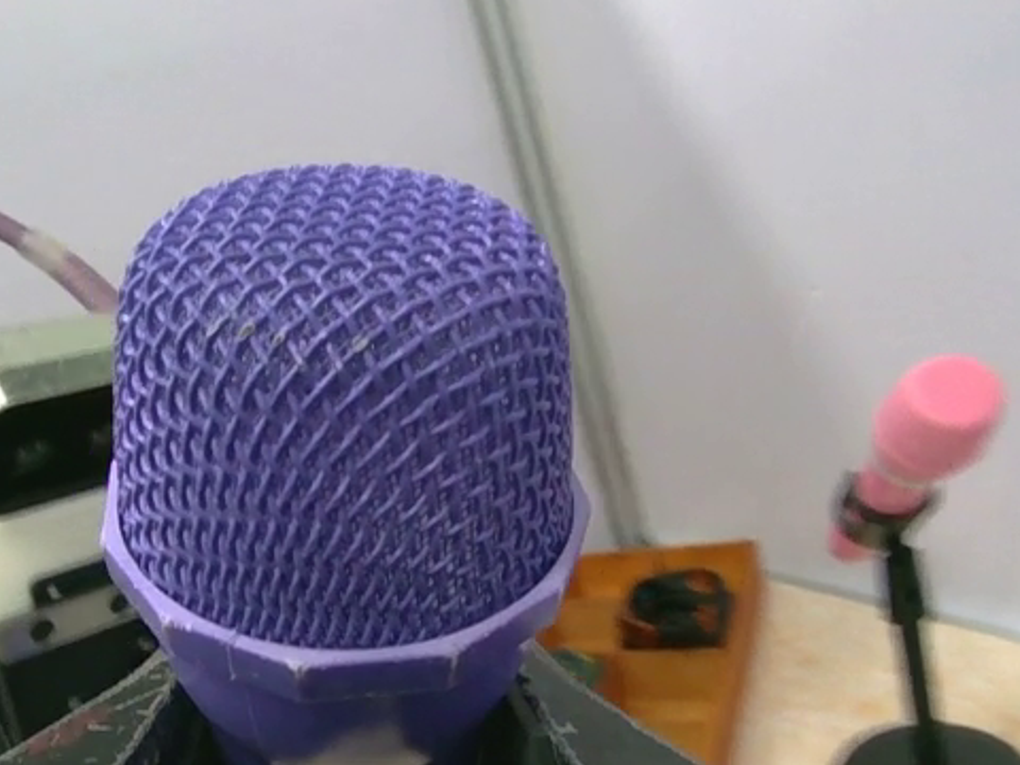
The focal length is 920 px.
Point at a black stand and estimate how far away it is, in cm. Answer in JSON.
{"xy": [923, 763], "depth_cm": 54.0}
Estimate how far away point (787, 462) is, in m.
0.806
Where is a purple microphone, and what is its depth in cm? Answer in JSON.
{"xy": [341, 532], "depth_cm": 7.7}
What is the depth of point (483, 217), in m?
0.082
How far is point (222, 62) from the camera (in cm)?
73.9
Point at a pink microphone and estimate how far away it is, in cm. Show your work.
Location: (942, 404)
Edge pixels: (882, 403), (963, 468)
Apparent span = √((963 − 882)² + (468 − 403)²) = 104 px
Real span ≈ 4.4 cm
Distance from the camera = focal length × real span ÷ apparent span = 920 × 4.4 ÷ 104 = 38.9 cm
